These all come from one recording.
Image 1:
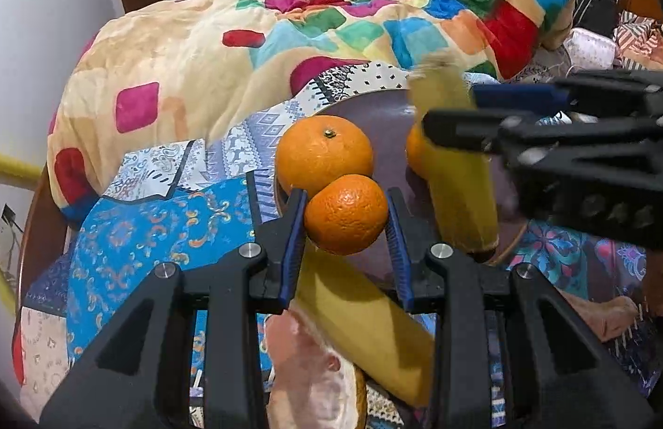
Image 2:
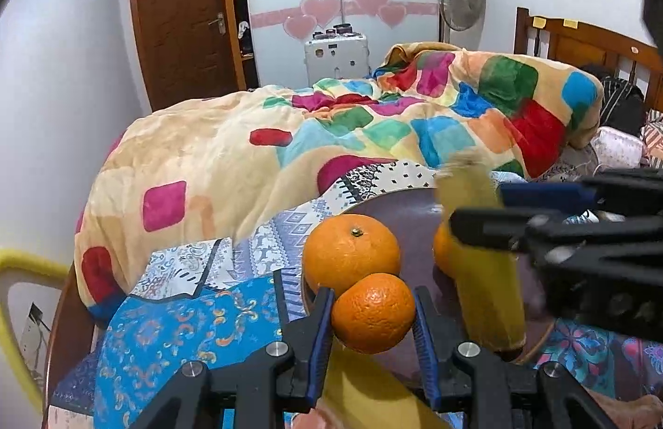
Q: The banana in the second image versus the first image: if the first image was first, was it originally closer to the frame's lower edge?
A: no
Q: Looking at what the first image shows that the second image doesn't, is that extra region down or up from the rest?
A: down
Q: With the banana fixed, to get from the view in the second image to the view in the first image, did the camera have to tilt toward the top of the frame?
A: no
